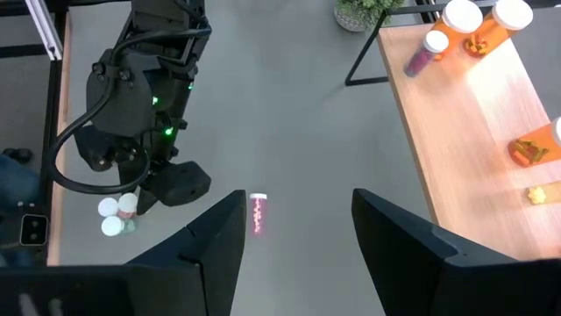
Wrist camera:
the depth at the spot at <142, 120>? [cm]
25.8 cm.

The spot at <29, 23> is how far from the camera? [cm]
54.8 cm.

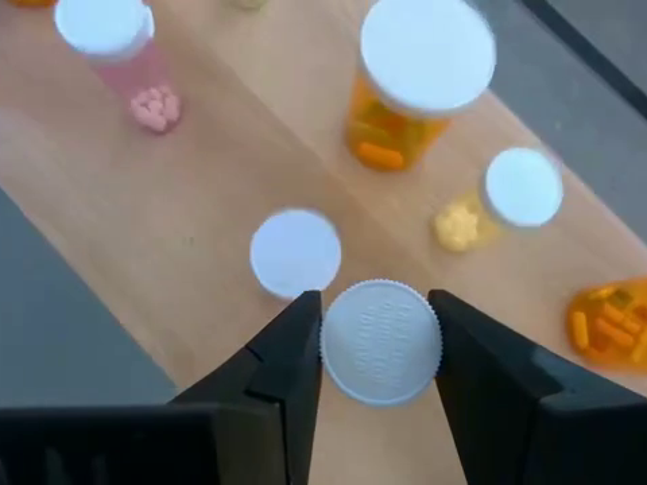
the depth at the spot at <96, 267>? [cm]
18.1 cm.

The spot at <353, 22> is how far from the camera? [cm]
21.2 cm.

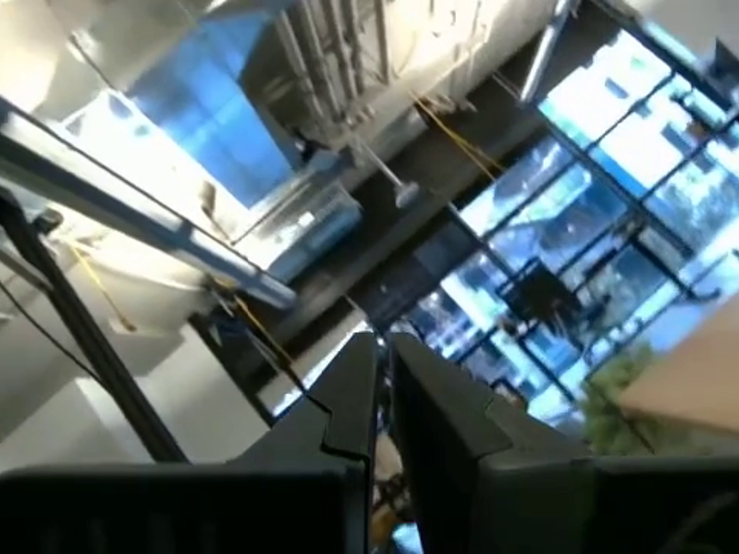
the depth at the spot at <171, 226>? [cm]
226.4 cm.

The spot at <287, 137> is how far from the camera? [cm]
299.6 cm.

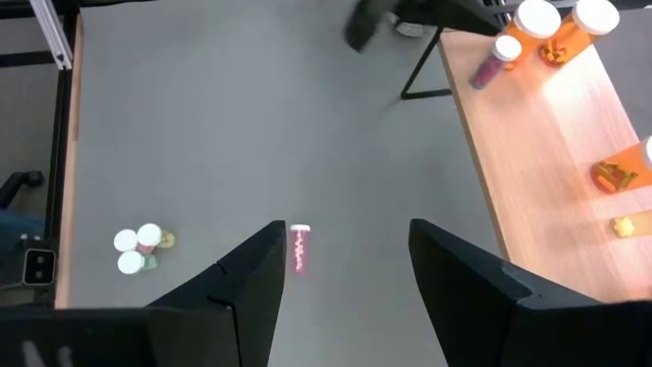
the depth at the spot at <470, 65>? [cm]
39.3 cm.

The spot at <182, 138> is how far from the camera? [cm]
50.0 cm.

